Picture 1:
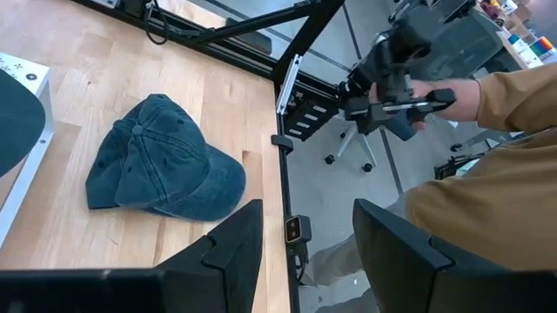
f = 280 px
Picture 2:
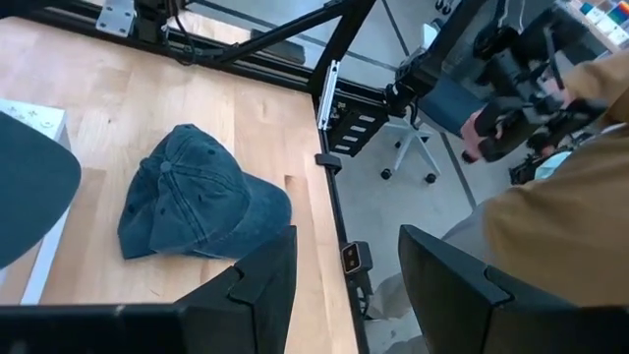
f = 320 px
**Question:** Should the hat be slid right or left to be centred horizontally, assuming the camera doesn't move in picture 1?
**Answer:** Right.

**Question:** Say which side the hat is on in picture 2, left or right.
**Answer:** Left.

